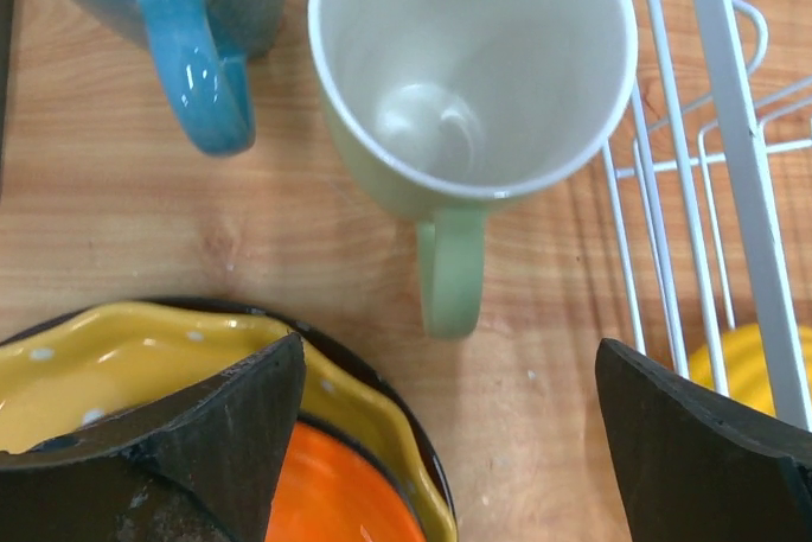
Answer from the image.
tool tip to the orange plate at pixel [343, 527], distance please
Answer:
0.074 metres
Left/right offset of the yellow bowl at pixel [133, 350] with respect to the end effector?
Answer:
0.108 metres left
How far must the jaws travel forward to reach the level of the pale green mug at pixel [478, 88]?
Answer:
0.110 metres
